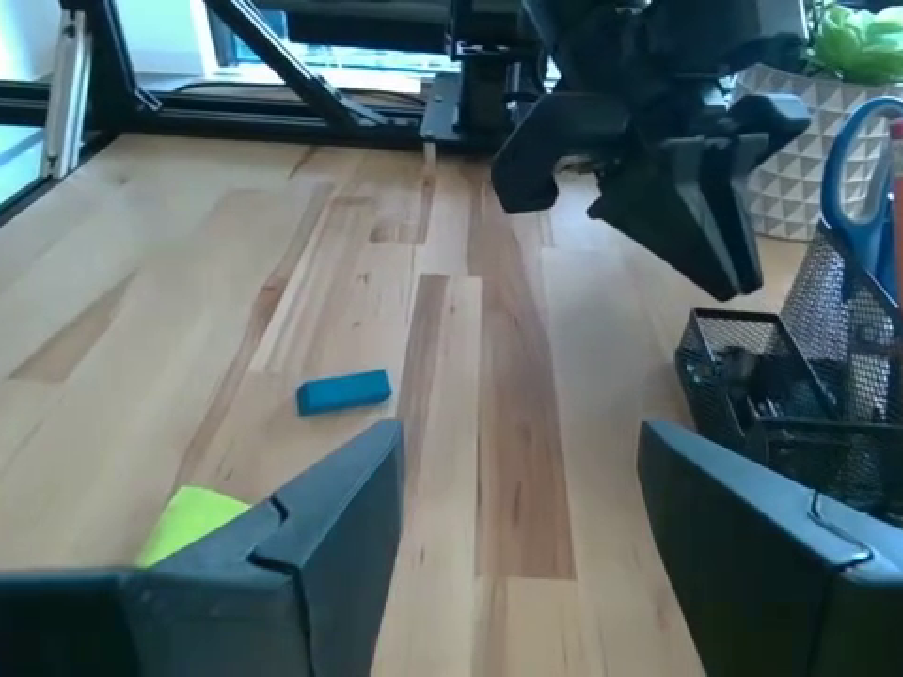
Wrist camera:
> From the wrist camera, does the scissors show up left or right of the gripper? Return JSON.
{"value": "right"}
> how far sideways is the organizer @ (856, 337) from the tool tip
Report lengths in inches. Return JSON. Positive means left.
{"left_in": -6.5}
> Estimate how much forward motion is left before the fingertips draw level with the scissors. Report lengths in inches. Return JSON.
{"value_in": 7.3}
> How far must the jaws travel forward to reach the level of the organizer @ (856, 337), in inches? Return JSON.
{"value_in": 6.5}
